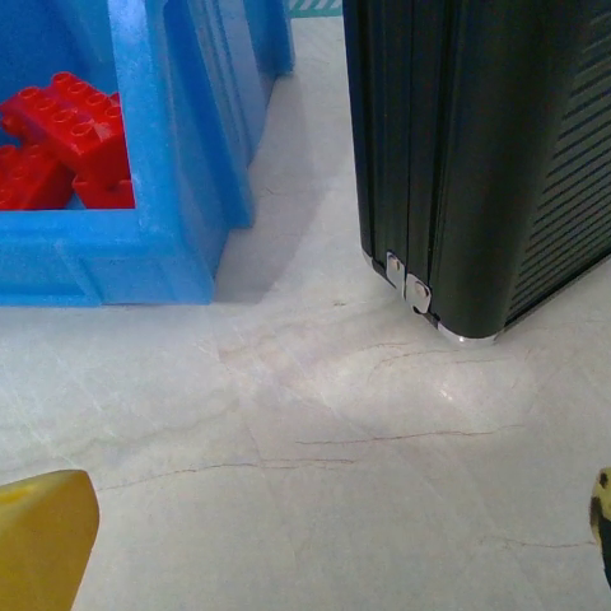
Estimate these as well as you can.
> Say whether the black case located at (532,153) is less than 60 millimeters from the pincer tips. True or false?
false
